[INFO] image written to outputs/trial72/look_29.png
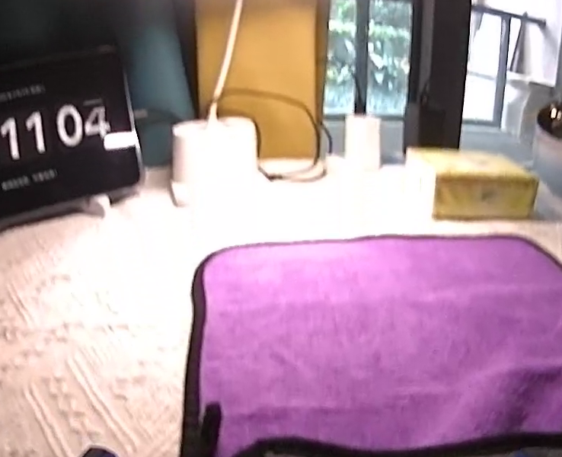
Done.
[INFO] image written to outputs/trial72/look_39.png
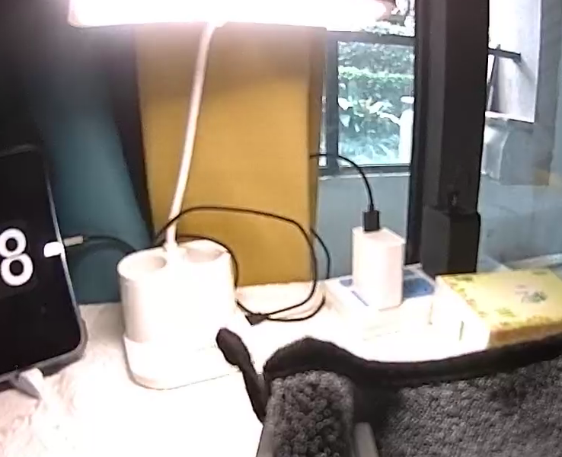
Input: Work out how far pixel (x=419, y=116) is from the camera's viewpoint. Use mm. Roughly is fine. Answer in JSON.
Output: {"estimate_mm": 571}
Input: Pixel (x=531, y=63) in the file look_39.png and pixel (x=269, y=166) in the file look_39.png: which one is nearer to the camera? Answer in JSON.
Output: {"estimate": "pixel (x=269, y=166) in the file look_39.png"}
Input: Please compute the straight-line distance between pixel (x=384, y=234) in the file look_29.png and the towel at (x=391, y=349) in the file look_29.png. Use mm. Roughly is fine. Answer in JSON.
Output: {"estimate_mm": 161}
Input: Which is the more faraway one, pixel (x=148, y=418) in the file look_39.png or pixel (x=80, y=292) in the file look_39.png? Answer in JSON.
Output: {"estimate": "pixel (x=80, y=292) in the file look_39.png"}
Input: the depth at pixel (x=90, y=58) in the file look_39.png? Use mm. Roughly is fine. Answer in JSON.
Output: {"estimate_mm": 330}
